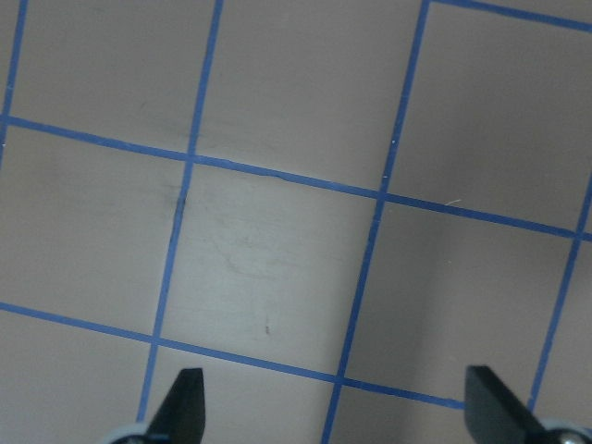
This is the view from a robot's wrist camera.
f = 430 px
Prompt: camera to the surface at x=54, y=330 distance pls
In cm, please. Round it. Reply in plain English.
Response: Roughly 56 centimeters.

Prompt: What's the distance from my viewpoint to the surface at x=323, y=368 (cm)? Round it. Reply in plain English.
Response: 54 centimeters, roughly.

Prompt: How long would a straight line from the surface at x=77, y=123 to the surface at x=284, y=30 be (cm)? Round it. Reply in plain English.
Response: The distance is about 28 centimeters.

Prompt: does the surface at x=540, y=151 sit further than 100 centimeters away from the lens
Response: no

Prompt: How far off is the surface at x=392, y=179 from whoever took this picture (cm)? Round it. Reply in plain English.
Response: I'd say 52 centimeters.

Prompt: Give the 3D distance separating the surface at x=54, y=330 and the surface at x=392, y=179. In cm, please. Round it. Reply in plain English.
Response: About 47 centimeters apart.

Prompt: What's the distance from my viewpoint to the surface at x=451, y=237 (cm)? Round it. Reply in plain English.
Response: 52 centimeters or so.

